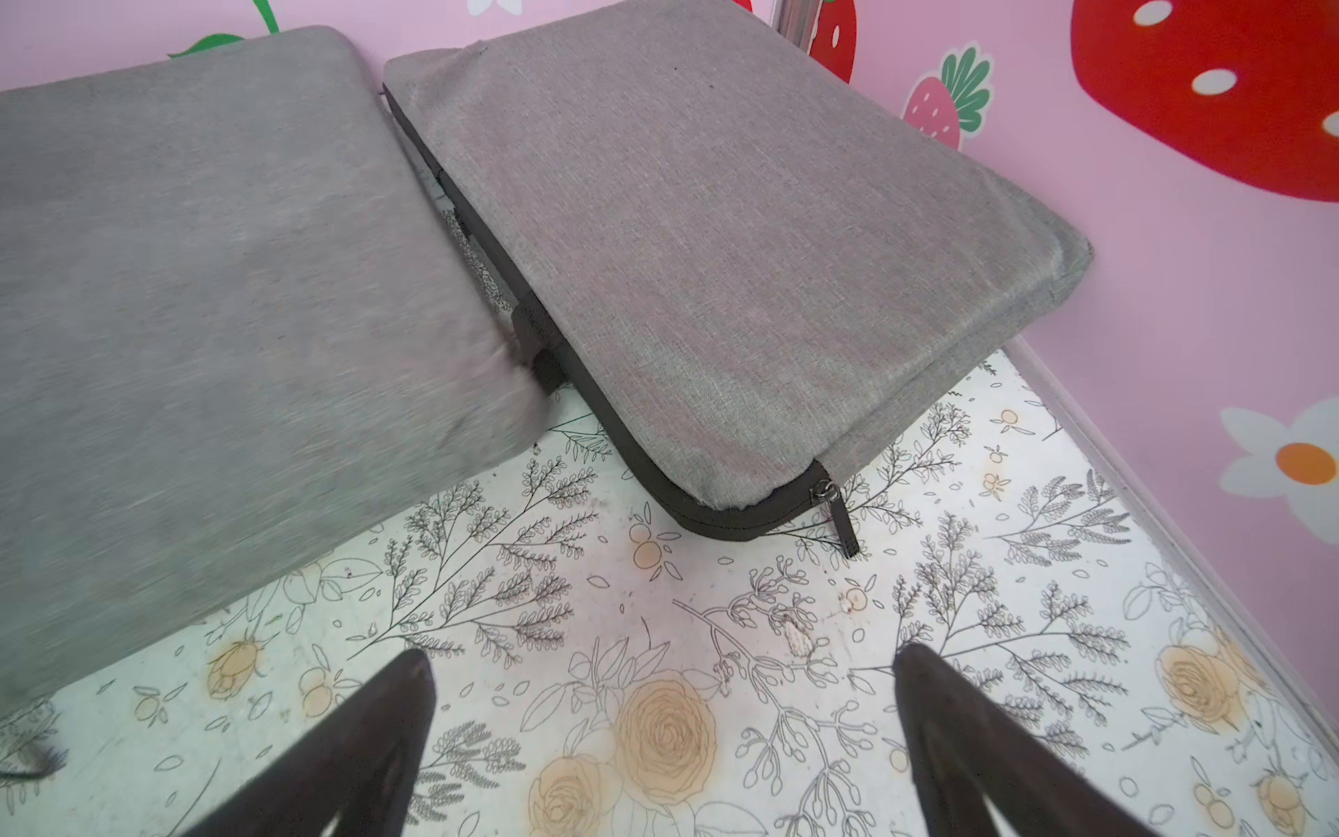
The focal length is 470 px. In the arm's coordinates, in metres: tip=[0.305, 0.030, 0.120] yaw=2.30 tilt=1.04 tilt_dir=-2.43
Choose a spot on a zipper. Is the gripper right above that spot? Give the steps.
Zipper: pixel (825, 492)
Where the gripper would land: (659, 712)
Offset right in the picture ≈ 0.074 m
Offset up in the picture ≈ 0.079 m
Picture right, in the arm's axes = (cos(yaw), sin(yaw)) = (cos(2.30), sin(2.30)) = (-0.666, 0.746)
Picture up, in the arm's axes = (-sin(yaw), cos(yaw)) = (-0.746, -0.666)
Move = offset right · picture right + offset up · picture up = 0.074 · (-0.666, 0.746) + 0.079 · (-0.746, -0.666) = (-0.108, 0.003) m
New position = tip + move = (0.305, 0.030) + (-0.108, 0.003) = (0.197, 0.033) m
Length of the move = √((-0.108)² + 0.003²) = 0.108 m
Lined up (within 0.02 m)? 0.108 ≥ 0.02, so no
